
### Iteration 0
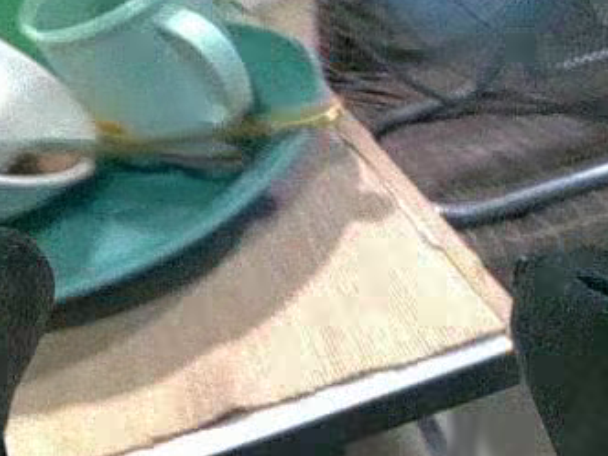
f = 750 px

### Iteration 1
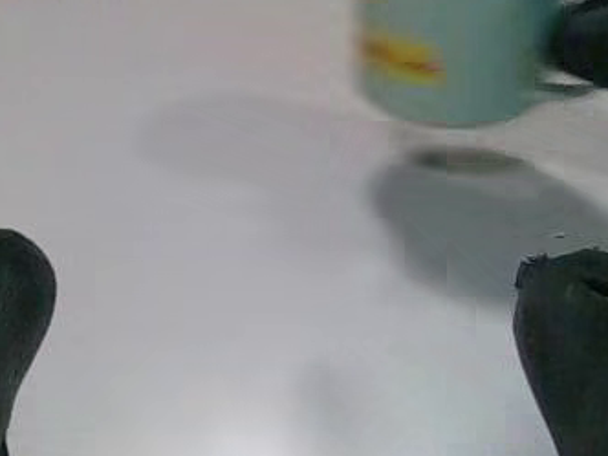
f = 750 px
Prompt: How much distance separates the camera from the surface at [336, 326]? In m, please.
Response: Roughly 0.289 m from the viewpoint.

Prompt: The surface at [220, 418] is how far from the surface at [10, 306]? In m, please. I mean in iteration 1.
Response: Around 0.178 m.

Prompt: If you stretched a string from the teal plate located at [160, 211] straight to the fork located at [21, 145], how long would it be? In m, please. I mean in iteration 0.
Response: I get 0.080 m.

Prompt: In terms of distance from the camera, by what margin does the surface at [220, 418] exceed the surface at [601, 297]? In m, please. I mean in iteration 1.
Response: 0.168 m, approximately.

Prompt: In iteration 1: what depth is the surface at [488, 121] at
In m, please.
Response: The surface at [488, 121] sits about 0.291 m away.

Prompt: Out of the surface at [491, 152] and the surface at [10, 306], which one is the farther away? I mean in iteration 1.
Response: The surface at [491, 152] is further.

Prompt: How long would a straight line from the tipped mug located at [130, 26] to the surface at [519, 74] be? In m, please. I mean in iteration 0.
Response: Estimated: 0.564 m.

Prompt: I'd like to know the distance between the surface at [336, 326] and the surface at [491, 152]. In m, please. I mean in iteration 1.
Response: Estimated: 0.138 m.

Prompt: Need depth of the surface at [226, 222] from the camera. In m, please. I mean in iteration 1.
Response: 0.340 m or so.

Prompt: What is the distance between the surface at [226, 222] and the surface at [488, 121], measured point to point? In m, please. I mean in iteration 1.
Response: 0.121 m

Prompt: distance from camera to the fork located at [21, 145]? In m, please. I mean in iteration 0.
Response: About 0.333 m from the camera.

